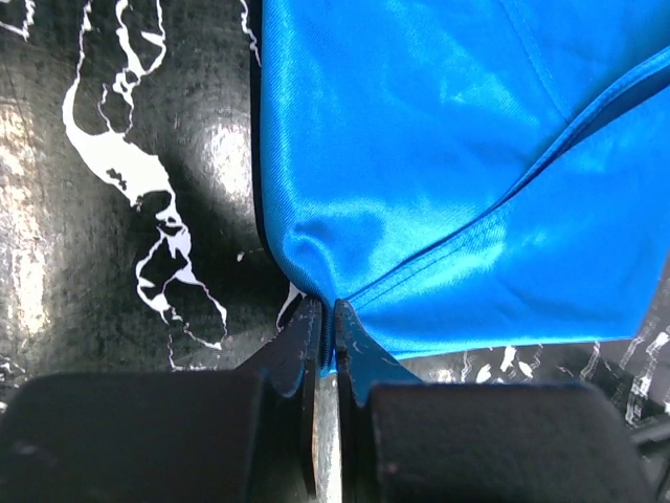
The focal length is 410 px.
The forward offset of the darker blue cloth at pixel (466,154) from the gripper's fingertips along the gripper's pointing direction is 5.2 cm.
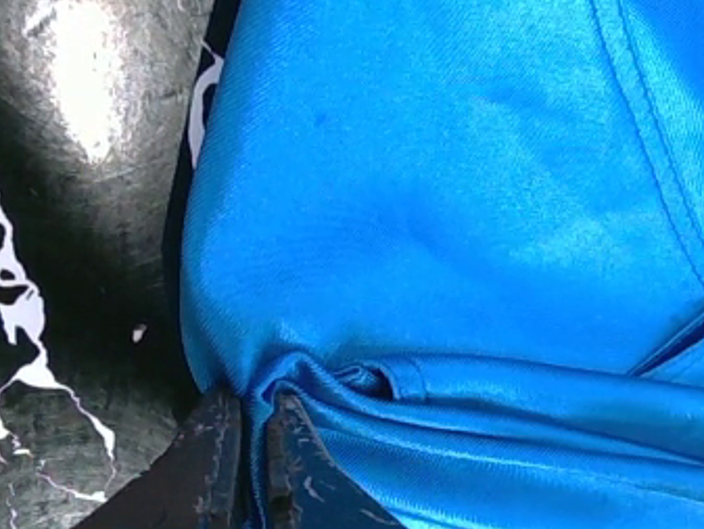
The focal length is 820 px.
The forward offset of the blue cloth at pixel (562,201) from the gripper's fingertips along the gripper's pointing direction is 4.1 cm.
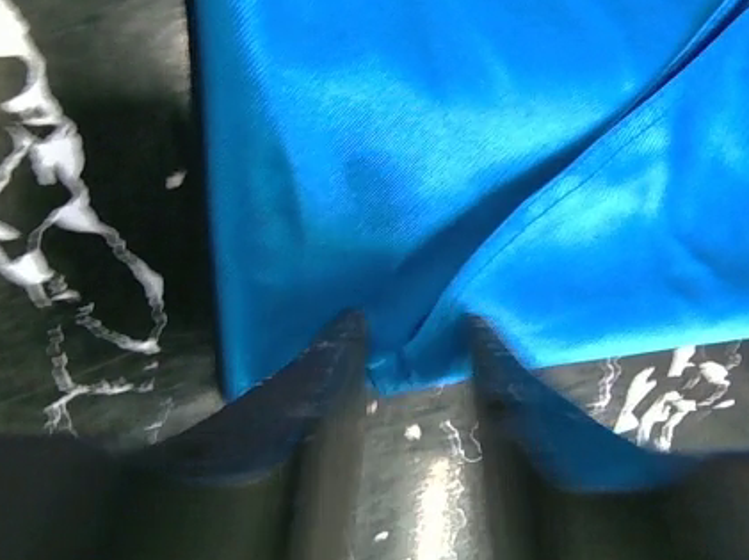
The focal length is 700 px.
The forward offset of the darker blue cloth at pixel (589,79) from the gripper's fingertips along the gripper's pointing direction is 5.3 cm.
